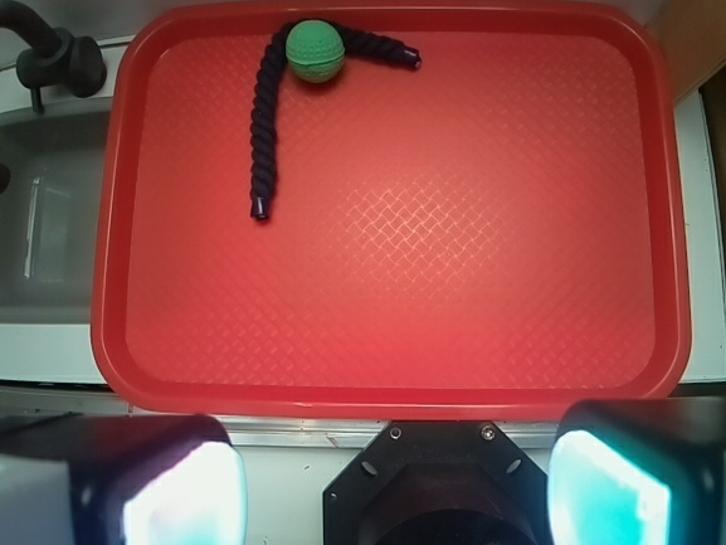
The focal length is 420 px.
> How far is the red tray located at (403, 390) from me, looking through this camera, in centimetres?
29.1 cm from the camera.
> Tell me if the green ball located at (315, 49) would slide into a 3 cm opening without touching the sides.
No.
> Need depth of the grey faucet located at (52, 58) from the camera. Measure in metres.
The depth is 0.293 m.
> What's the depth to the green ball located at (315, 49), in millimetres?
It's about 300 mm away.
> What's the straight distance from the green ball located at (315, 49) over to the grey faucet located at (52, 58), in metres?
Roughly 0.208 m in a straight line.
